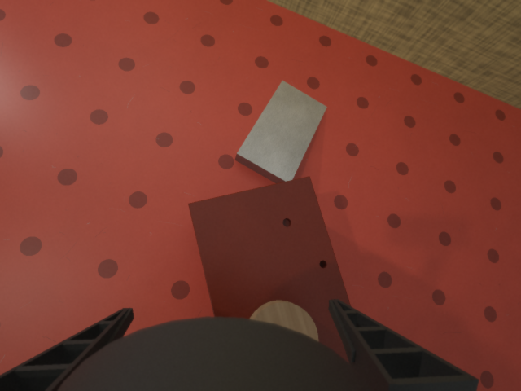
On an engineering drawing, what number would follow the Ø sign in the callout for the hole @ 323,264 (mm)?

5

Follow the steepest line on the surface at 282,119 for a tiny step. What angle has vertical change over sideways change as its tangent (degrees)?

9

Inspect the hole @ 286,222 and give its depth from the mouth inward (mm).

4

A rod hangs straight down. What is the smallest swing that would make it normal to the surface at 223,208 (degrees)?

0

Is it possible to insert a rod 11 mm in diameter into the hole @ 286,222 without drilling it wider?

No

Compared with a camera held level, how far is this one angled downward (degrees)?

73

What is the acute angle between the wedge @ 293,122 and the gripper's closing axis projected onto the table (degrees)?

60

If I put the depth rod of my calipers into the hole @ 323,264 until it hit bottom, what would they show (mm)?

6

